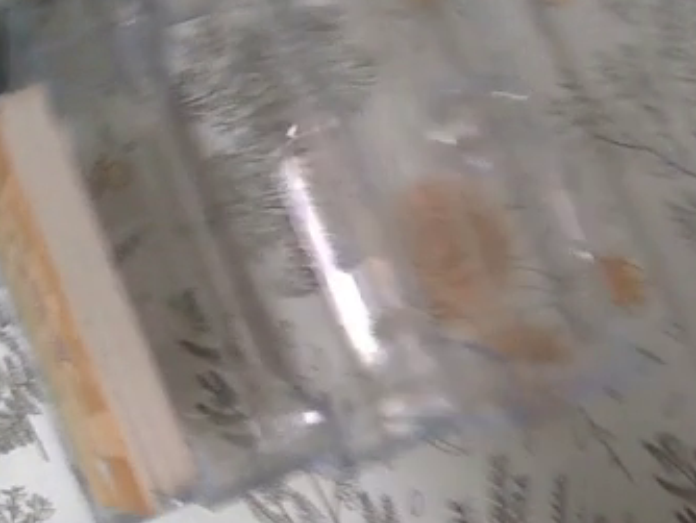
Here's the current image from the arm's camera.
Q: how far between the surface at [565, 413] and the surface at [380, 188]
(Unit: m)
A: 0.083m
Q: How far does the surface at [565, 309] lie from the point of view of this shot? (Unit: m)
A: 0.237m
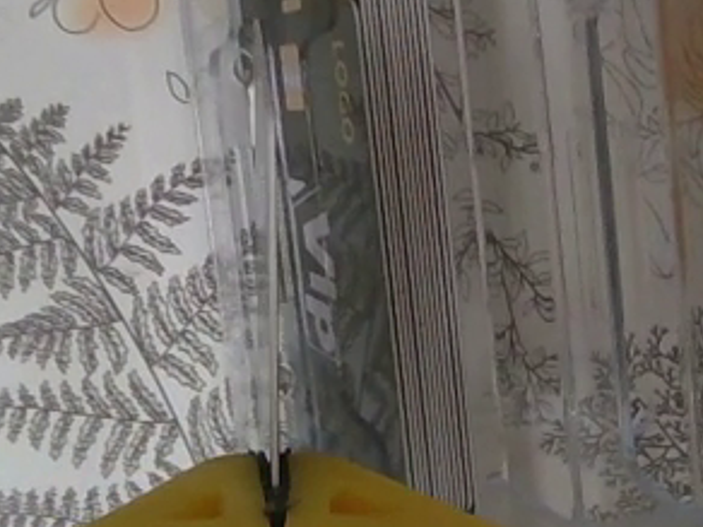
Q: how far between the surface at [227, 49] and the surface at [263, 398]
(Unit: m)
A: 0.070m
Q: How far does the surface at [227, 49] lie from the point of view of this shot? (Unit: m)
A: 0.177m
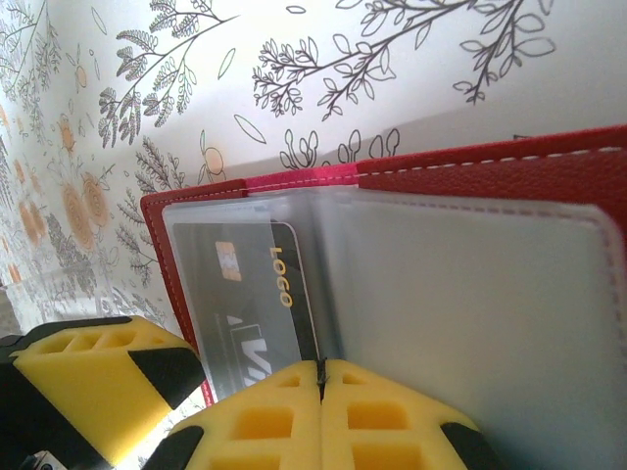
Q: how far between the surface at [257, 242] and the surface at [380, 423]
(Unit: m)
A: 0.047m
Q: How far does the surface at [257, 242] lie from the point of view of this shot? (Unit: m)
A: 0.091m
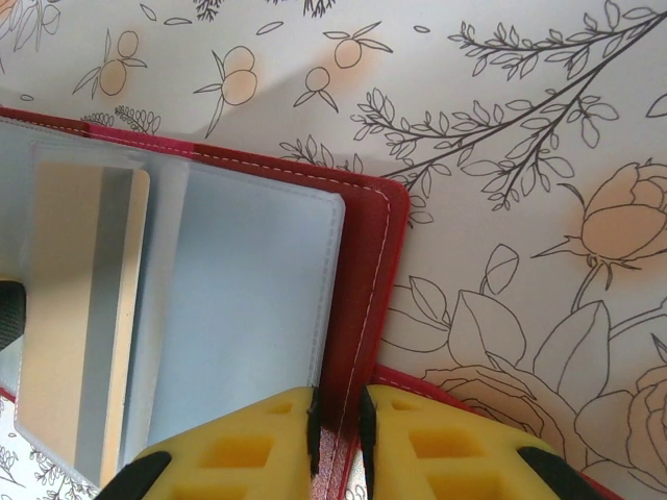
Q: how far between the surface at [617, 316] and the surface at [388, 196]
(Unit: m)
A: 0.050m
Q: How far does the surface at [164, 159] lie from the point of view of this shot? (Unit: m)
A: 0.111m
